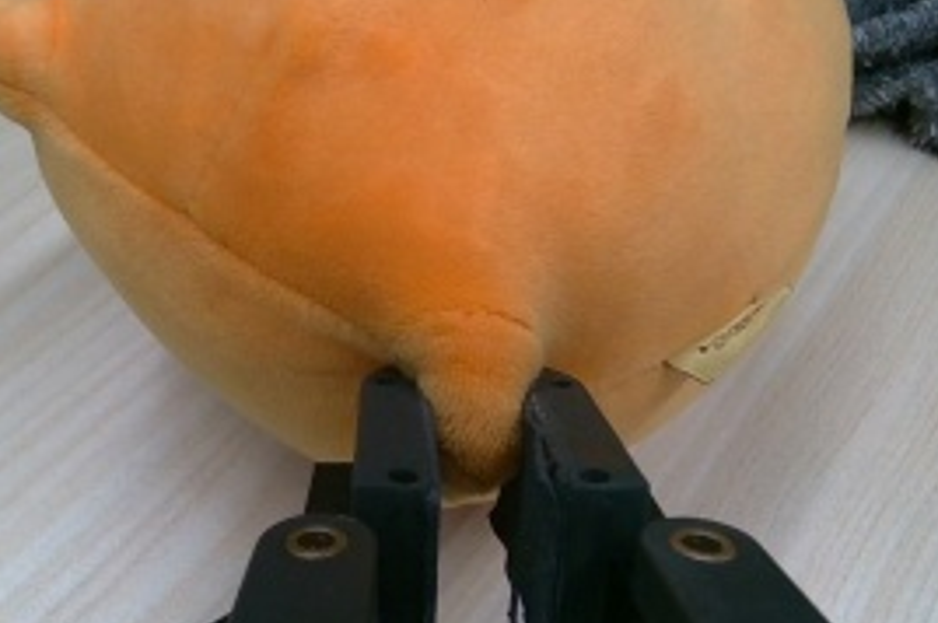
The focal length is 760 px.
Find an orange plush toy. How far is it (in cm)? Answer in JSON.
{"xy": [467, 176], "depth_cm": 10.5}
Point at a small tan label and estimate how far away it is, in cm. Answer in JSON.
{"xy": [708, 358], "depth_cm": 12.1}
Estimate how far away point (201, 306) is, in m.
0.115
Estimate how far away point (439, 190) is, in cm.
9.9
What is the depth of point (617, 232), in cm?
10.2
